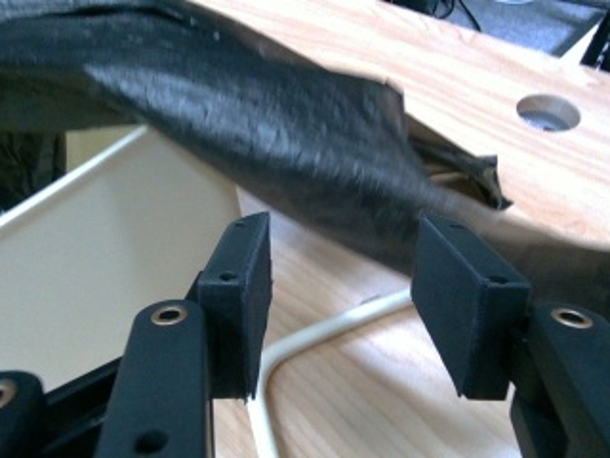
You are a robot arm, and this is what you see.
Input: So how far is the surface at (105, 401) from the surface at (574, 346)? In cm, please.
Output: 7.3 cm
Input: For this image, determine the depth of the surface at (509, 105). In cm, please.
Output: 35.8 cm.
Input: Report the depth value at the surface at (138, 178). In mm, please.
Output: 157 mm from the camera.
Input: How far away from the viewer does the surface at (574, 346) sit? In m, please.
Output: 0.062 m from the camera.
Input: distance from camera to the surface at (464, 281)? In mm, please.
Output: About 77 mm.
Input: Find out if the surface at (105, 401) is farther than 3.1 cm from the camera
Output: Yes
